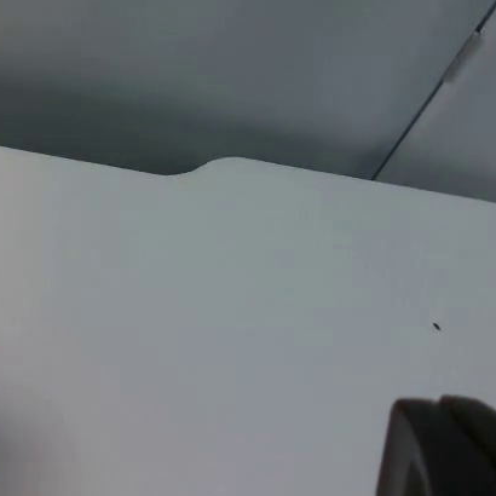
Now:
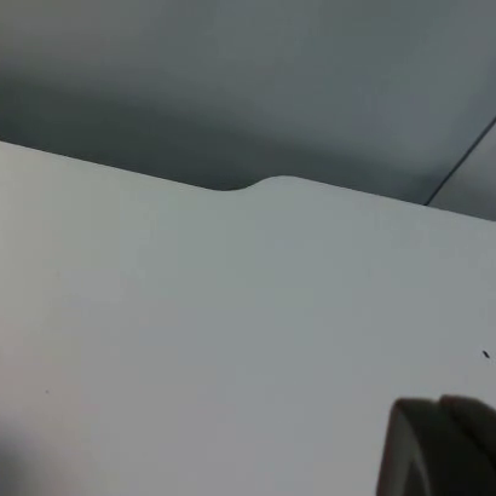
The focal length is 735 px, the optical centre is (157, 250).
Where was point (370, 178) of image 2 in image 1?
[316, 156]
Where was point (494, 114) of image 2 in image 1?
[433, 86]
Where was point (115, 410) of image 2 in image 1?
[65, 406]
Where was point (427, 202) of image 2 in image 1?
[374, 177]
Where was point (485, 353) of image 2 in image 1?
[436, 325]
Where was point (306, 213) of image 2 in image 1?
[253, 194]
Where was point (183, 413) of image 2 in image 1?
[135, 404]
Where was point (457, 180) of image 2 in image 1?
[402, 154]
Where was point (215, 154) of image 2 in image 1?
[161, 138]
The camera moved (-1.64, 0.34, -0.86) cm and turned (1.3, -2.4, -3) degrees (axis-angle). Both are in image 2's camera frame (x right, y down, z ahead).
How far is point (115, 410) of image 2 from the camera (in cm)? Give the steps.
In image 1: (65, 406)
Lens distortion: small
Without the rotation = (65, 406) rotated by (-1.3, 2.4, 3) degrees = (87, 419)
Shift in x = 87 - 115 = -28 px
Pixels from centre = 87 - 157 = -70 px
Depth = (focal length * move right - pixels from centre * move ahead) / shift = (735 * (-1.64) - (-70) * (-0.86)) / (-28) = (-1205.4 - 60.2) / (-28) = -1265.6 / (-28) = 45.2 cm
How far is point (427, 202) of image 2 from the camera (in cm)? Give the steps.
In image 1: (374, 177)
Lens distortion: small
Without the rotation = (374, 177) rotated by (-1.3, 2.4, 3) degrees = (411, 205)
Shift in x = 411 - 427 = -16 px
Pixels from centre = 411 - 157 = 254 px
Depth = (focal length * move right - pixels from centre * move ahead) / shift = (735 * (-1.64) - 254 * (-0.86)) / (-16) = (-1205.4 - (-218.44)) / (-16) = -986.96 / (-16) = 61.7 cm
